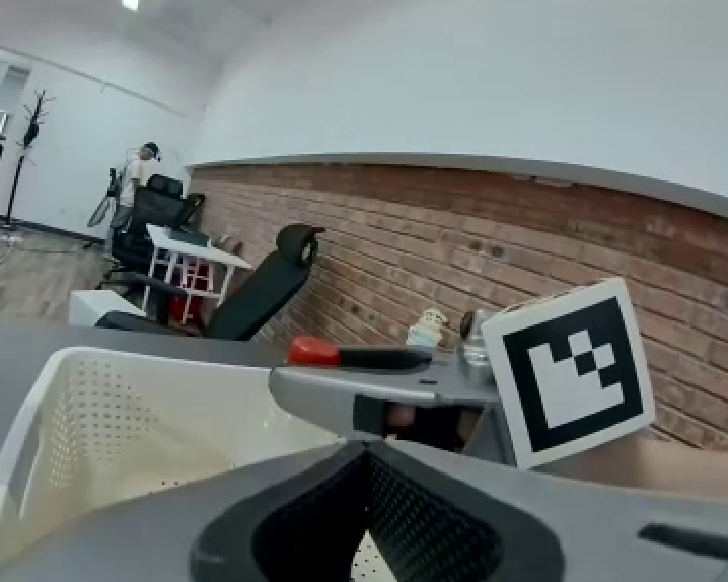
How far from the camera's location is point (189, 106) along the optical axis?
377.5 cm

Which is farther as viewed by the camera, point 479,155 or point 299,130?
point 299,130

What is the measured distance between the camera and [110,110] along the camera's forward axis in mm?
3103

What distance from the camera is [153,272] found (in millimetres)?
2148

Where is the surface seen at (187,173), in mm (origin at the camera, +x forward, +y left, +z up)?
(4068, 2644, 1777)

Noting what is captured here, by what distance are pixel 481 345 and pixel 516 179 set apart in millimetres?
879

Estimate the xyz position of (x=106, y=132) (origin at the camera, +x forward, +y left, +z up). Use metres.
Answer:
(3.182, 3.525, 2.186)

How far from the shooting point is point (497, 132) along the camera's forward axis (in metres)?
0.76

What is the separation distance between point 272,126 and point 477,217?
61.80 inches

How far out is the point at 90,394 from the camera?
0.22m

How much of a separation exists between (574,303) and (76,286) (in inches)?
132.01

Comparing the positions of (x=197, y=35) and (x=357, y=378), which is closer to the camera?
(x=357, y=378)

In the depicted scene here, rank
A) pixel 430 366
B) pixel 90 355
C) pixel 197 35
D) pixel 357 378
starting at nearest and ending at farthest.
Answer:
pixel 357 378
pixel 430 366
pixel 90 355
pixel 197 35

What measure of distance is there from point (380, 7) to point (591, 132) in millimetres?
1402

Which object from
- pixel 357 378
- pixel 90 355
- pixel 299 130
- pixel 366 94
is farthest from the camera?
pixel 299 130

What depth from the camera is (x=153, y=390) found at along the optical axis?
259 millimetres

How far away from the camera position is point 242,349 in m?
0.68

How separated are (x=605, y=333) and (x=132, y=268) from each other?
3.42 meters

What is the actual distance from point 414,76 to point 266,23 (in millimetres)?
3070

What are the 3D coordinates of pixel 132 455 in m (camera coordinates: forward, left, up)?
(0.252, 0.241, -0.173)

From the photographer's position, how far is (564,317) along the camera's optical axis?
0.11m

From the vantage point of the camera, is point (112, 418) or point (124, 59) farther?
point (124, 59)

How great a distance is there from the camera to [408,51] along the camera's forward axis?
1.07 m
